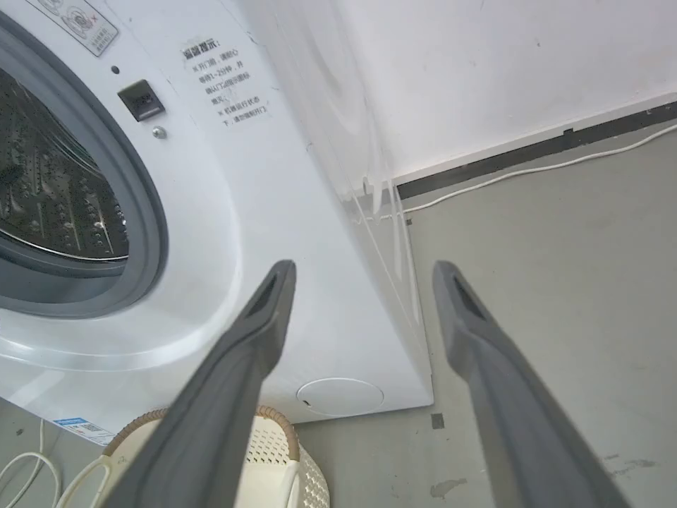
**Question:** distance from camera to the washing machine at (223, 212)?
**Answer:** It's about 28.0 centimetres away.

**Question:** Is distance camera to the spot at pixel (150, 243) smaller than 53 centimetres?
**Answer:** Yes.

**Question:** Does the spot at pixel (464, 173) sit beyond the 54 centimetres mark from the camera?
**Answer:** Yes.

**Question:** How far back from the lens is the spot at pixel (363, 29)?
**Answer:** Looks like 63.0 centimetres.

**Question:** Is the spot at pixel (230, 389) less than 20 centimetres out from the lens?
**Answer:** Yes.

